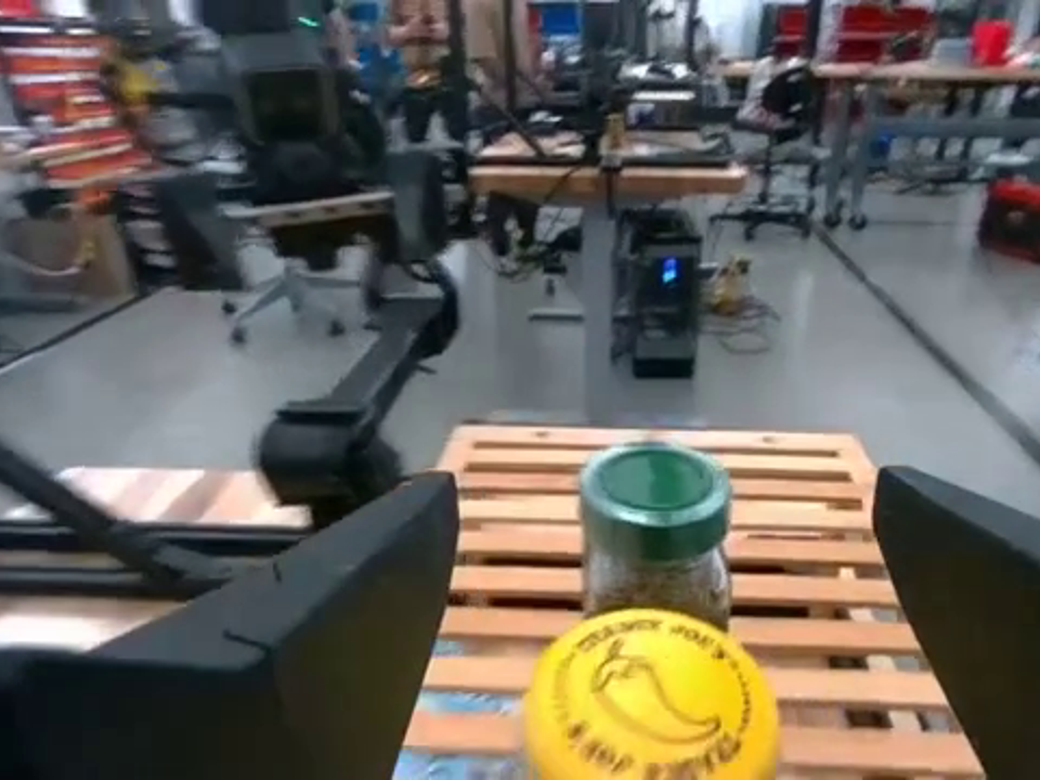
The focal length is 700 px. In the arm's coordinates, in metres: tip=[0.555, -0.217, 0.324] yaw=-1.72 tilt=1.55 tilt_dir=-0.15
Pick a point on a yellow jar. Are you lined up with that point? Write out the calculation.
Yellow jar: at (648, 696)
Where the gripper would land if lowered straight down: (648, 729)
Gap right in the picture ≈ 0.000 m
Gap up in the picture ≈ 0.007 m
Picture right, in the arm's axes = (cos(yaw), sin(yaw)) = (cos(-1.72), sin(-1.72)) = (-0.149, -0.989)
Picture up, in the arm's axes = (-sin(yaw), cos(yaw)) = (0.989, -0.149)
Move = gap right · picture right + gap up · picture up = 0.000 · (-0.149, -0.989) + 0.007 · (0.989, -0.149) = (0.007, -0.001) m
Goal = tip + move = (0.555, -0.217) + (0.007, -0.001) = (0.562, -0.218) m
Distance to move = √(0.007² + (-0.001)²) = 0.007 m
Lined up (within 0.02 m)? 0.007 < 0.02, so yes
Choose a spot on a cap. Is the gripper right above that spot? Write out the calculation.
Cap: at (653, 486)
Where the gripper would land if lowered straight down: (648, 729)
Gap right in the picture ≈ 0.006 m
Gap up in the picture ≈ 0.082 m
Picture right, in the arm's axes = (cos(yaw), sin(yaw)) = (cos(-1.72), sin(-1.72)) = (-0.149, -0.989)
Picture up, in the arm's axes = (-sin(yaw), cos(yaw)) = (0.989, -0.149)
Move = gap right · picture right + gap up · picture up = 0.006 · (-0.149, -0.989) + 0.082 · (0.989, -0.149) = (0.080, -0.018) m
Goal = tip + move = (0.555, -0.217) + (0.080, -0.018) = (0.635, -0.235) m
Distance to move = √(0.080² + (-0.018)²) = 0.082 m
Lined up (within 0.02 m)? 0.082 ≥ 0.02, so no
